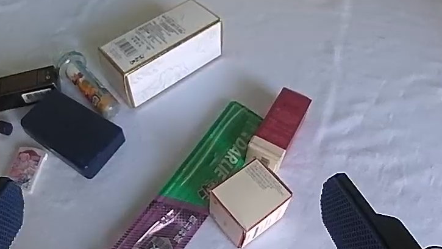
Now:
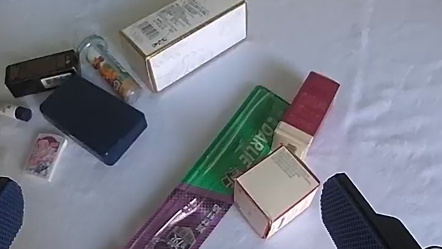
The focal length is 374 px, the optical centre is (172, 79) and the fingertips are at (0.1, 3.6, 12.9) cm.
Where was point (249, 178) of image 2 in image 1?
[224, 190]
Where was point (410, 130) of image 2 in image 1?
[382, 143]
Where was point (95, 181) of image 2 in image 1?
[75, 193]
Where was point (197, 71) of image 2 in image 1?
[174, 87]
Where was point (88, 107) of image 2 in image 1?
[68, 121]
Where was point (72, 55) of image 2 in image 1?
[52, 71]
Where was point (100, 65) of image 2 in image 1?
[79, 81]
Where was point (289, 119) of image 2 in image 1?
[262, 134]
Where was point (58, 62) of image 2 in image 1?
[38, 77]
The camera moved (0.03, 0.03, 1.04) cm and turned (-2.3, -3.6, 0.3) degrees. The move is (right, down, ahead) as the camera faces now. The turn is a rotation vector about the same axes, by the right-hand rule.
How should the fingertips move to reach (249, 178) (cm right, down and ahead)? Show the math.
Match in image 1: (224, 190)
Lens distortion: small
Without the rotation = (224, 190) rotated by (2.3, 3.6, -0.3) degrees = (248, 175)
Shift in y = 175 - 178 = -3 px, too small to triangulate
Estimated depth: about 22.7 cm
Right of the camera: about 4.9 cm
Down from the camera: about 6.3 cm
From the fingertips = (right, down, depth) - fingertips = (4.9, 6.3, 22.7) - (0.1, 3.6, 12.9) = (4.8, 2.7, 9.8) cm
Is that point where the fingertips would close? no
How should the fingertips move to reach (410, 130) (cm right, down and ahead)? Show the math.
Match in image 1: (382, 143)
Lens distortion: too large to triangulate
Estimated depth: about 26.7 cm
Right of the camera: about 20.1 cm
Down from the camera: about 4.4 cm
From the fingertips = (right, down, depth) - fingertips = (20.1, 4.4, 26.7) - (0.1, 3.6, 12.9) = (20.0, 0.8, 13.8) cm
Is that point where the fingertips would close? no
